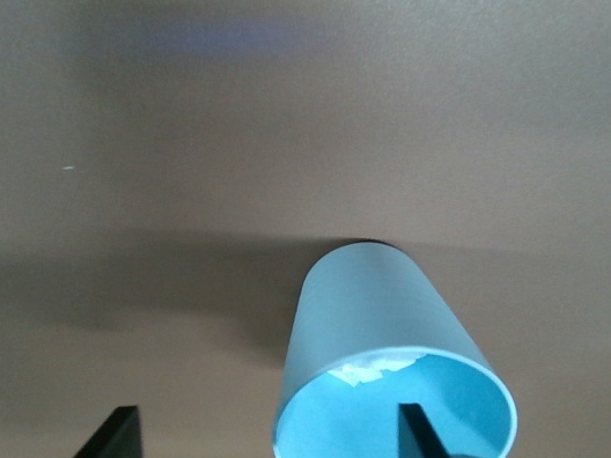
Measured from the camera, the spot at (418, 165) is 18.0 cm away.
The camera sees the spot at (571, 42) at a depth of 15.9 cm.
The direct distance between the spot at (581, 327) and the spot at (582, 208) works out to 6.6 cm.
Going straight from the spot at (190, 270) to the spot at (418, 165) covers 10.9 cm.
